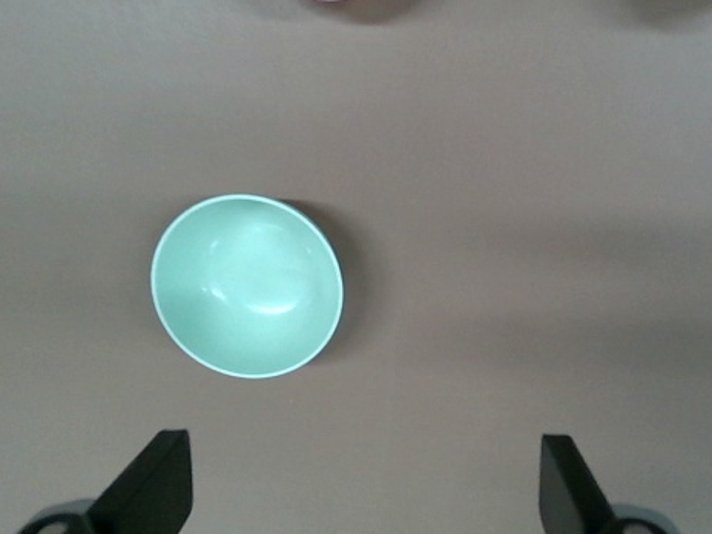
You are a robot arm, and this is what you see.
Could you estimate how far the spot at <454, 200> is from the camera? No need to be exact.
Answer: 44 cm
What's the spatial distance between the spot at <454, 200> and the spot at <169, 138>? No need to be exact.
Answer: 22 cm
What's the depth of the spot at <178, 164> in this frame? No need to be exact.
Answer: 46 cm
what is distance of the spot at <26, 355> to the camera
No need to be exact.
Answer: 52 cm
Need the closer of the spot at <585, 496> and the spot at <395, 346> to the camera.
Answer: the spot at <585, 496>
